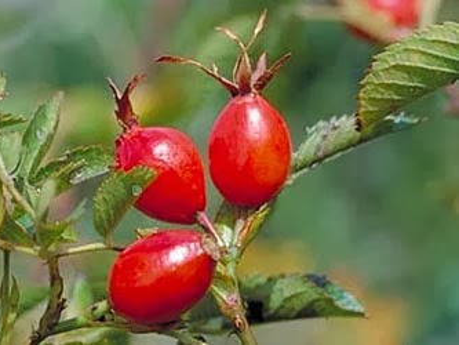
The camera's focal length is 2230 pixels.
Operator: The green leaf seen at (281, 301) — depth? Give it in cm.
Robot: The green leaf seen at (281, 301) sits about 38.1 cm away.
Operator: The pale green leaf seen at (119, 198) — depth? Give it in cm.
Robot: The pale green leaf seen at (119, 198) sits about 33.5 cm away.
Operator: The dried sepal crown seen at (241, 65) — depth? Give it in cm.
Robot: The dried sepal crown seen at (241, 65) sits about 34.9 cm away.
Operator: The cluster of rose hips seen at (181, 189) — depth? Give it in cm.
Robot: The cluster of rose hips seen at (181, 189) sits about 33.9 cm away.
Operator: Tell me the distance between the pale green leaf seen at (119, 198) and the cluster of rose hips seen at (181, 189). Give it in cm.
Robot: Estimated: 1.0 cm.
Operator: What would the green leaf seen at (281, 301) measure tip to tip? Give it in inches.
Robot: I make the green leaf seen at (281, 301) about 1.1 in.
